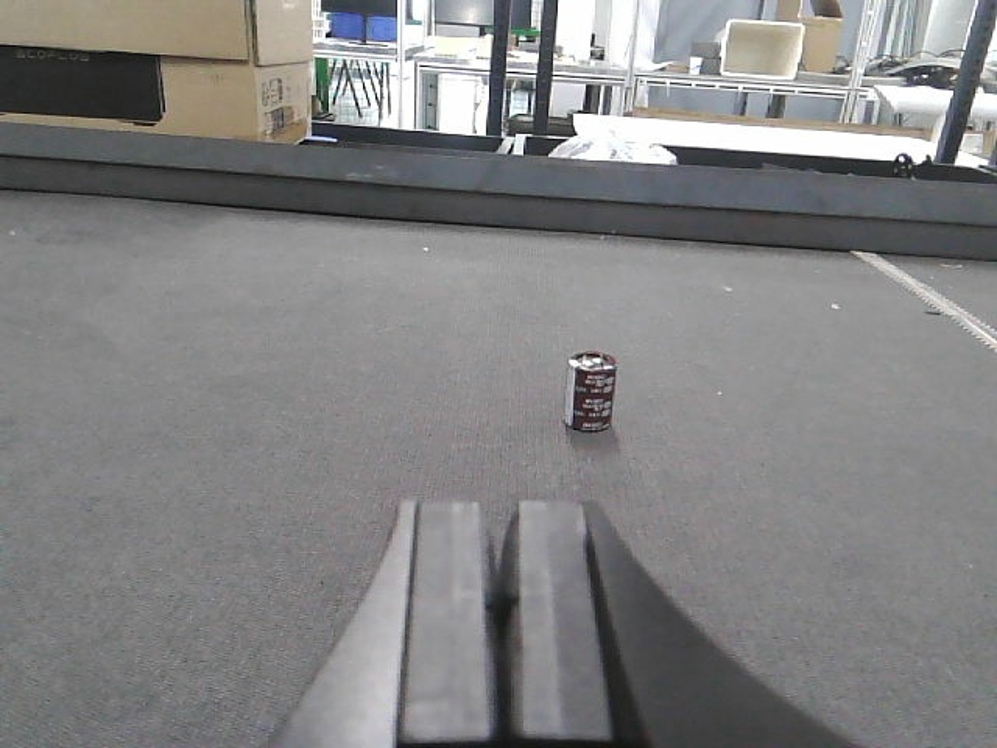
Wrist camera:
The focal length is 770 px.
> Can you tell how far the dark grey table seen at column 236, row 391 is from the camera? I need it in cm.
about 49.0 cm
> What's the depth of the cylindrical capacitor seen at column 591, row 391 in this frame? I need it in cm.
about 45.6 cm
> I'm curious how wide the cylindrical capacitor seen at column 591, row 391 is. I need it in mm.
about 29 mm
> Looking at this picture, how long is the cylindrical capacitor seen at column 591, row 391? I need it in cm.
about 4.9 cm
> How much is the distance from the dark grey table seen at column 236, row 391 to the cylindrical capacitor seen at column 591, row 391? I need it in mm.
about 224 mm
